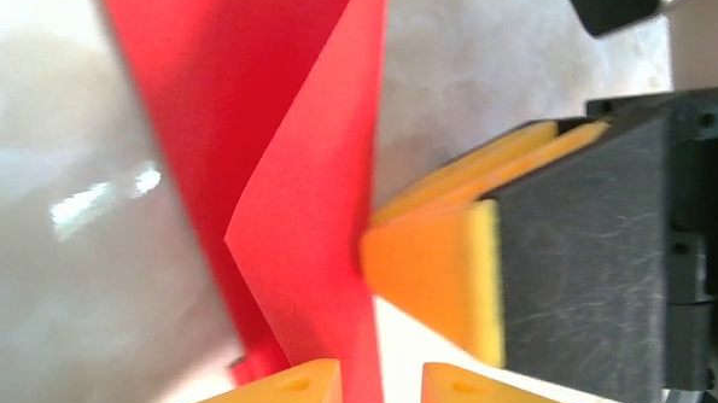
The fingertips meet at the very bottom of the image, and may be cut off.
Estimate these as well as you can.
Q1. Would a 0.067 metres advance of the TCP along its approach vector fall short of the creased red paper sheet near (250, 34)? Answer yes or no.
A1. no

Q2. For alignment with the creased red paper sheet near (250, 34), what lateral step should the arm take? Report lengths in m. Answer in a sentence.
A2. Laterally, the creased red paper sheet near (250, 34) lies away from the gripper tips by 0.033 metres to the left.

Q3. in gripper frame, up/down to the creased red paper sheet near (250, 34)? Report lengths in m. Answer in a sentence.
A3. The up/down move of the end effector in its own frame that lines it up with the creased red paper sheet near (250, 34) is 0.060 metres up.

